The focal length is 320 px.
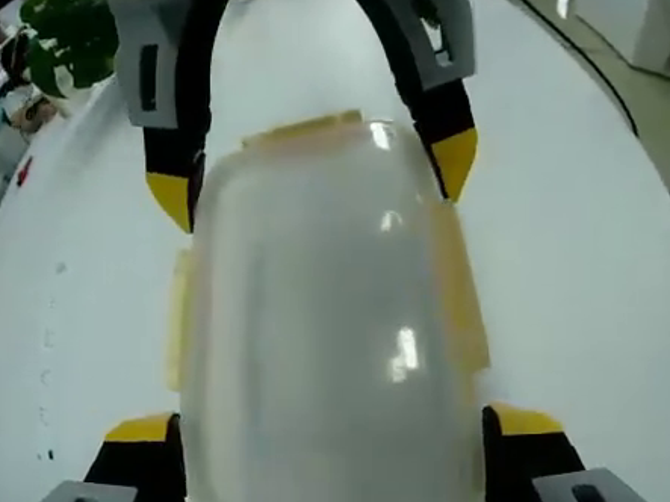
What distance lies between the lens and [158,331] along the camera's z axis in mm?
200

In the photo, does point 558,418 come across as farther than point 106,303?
No

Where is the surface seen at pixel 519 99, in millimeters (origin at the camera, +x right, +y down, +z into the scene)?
(160, -134, 223)

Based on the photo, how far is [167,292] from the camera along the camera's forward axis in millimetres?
213

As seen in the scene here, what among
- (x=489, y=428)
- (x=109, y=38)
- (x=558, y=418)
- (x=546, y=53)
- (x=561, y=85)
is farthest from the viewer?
(x=109, y=38)

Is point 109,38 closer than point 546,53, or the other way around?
point 546,53

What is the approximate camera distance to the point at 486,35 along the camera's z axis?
27.5cm

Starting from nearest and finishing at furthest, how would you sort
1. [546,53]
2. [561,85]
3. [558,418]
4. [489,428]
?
[489,428]
[558,418]
[561,85]
[546,53]

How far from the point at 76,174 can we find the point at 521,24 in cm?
64.2

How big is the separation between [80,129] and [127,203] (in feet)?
1.20

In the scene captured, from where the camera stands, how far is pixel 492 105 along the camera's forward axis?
8.85 inches

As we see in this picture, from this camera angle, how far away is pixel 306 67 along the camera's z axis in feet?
0.99

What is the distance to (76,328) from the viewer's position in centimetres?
22.3

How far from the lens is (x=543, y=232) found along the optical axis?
6.74 inches

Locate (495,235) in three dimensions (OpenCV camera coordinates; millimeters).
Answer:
(97, -10, 178)

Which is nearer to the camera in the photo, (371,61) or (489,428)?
(489,428)

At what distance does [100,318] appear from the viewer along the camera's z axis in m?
0.22

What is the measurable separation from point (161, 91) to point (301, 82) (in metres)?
0.22

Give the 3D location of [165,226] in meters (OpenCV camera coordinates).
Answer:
(-0.142, -0.022, 0.243)

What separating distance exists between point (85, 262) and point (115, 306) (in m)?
0.09

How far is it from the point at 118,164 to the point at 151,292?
0.684 feet

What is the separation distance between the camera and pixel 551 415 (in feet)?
0.41

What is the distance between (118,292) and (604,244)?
36.9 cm
